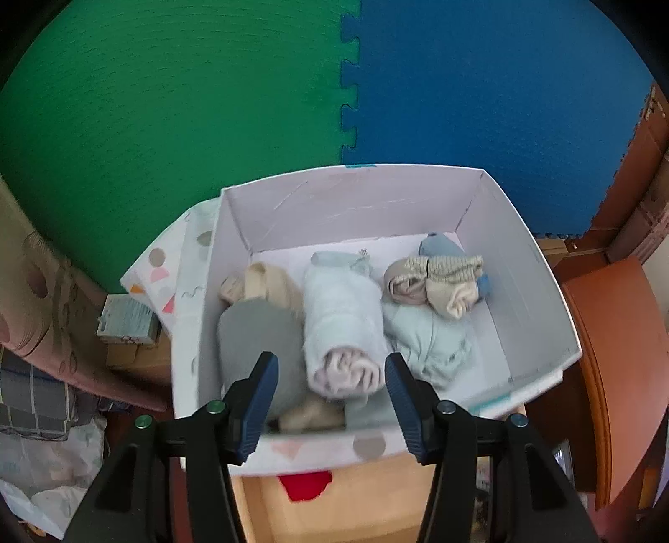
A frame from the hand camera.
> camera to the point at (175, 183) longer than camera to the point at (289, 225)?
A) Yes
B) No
A
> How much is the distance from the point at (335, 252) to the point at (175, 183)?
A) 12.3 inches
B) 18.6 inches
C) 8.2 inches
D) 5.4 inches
A
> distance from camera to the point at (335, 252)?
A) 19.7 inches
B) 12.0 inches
B
